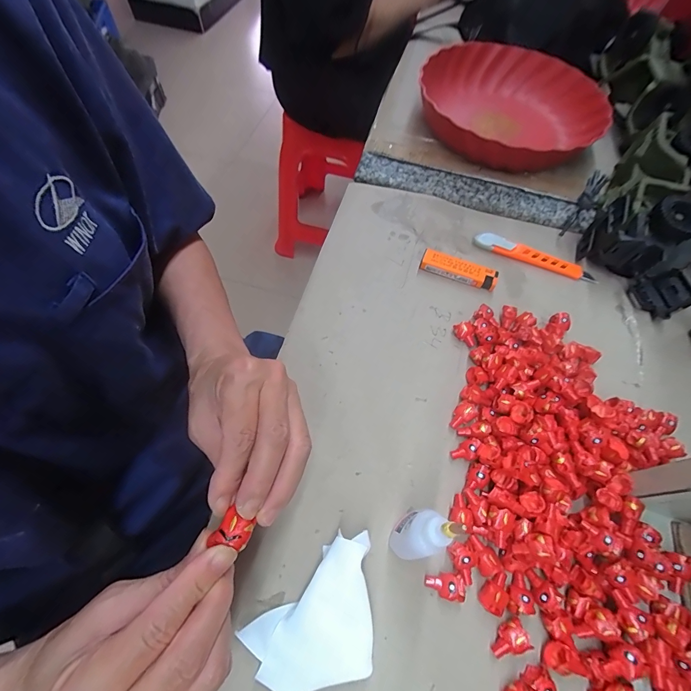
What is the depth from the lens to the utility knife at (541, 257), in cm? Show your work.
Edges: (473, 238), (594, 278)
Real size parallel to the image plane ≈ 14.3 cm
Apparent size = sqrt((594 - 473)^2 + (278 - 238)^2) = 127 px
Focal length ≈ 350 px
Distance from the camera = focal length * real size / apparent size = 350 * 14.3 / 127 = 39.4 cm
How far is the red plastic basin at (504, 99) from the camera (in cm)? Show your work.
Edges: (419, 88), (612, 120)
Real size parallel to the image plane ≈ 26.6 cm
Apparent size = sqrt((612 - 419)^2 + (120 - 88)^2) = 196 px
Distance from the camera = focal length * real size / apparent size = 350 * 26.6 / 196 = 47.5 cm
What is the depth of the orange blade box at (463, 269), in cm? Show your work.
Edges: (422, 257), (497, 281)
Real size parallel to the image plane ≈ 8.4 cm
Apparent size = sqrt((497 - 422)^2 + (281 - 257)^2) = 79 px
Distance from the camera = focal length * real size / apparent size = 350 * 8.4 / 79 = 37.2 cm
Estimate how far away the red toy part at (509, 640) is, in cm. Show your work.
Edges: (491, 651), (528, 633)
Real size parallel to the image plane ≈ 2.6 cm
Apparent size = sqrt((528 - 491)^2 + (651 - 633)^2) = 41 px
Distance from the camera = focal length * real size / apparent size = 350 * 2.6 / 41 = 22.2 cm
